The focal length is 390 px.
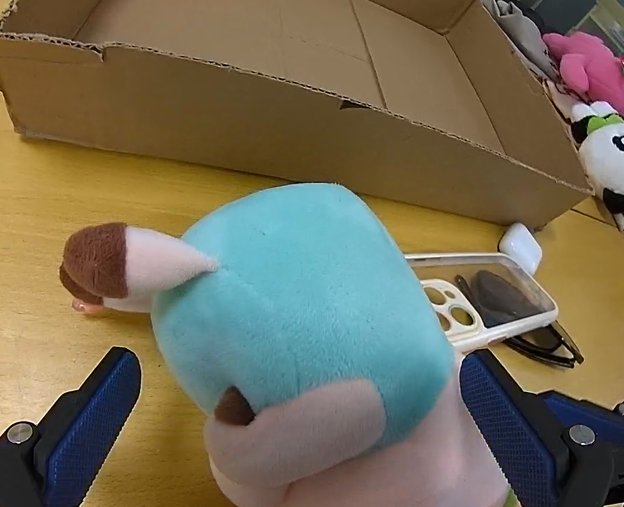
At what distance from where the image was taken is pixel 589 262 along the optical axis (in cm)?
41.4

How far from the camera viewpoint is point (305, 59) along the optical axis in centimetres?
32.1

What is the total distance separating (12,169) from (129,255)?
153mm

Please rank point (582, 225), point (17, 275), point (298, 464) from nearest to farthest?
point (298, 464), point (17, 275), point (582, 225)

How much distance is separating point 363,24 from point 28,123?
0.388 metres

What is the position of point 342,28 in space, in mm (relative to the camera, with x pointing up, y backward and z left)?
(252, -382, -36)

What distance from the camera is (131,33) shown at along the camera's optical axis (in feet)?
0.819

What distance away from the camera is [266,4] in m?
0.344

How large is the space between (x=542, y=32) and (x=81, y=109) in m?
1.145

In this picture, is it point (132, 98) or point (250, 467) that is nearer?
point (250, 467)

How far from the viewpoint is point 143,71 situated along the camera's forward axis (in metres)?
0.144

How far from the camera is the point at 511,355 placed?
27.4cm

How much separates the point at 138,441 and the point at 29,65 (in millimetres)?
182

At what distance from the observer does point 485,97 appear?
17.34 inches

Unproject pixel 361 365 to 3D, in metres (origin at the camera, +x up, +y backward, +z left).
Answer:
(-0.032, -0.107, -0.014)

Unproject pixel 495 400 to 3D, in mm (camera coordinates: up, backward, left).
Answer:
(-39, -89, -48)

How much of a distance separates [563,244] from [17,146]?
0.531m

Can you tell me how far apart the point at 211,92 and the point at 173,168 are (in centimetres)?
7.3

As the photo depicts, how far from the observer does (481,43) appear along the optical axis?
0.444 meters

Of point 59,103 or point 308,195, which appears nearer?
point 308,195

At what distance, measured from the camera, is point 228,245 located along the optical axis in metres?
0.121

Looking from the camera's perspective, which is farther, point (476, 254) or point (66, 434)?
point (476, 254)

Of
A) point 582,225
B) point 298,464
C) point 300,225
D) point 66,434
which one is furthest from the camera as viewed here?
point 582,225
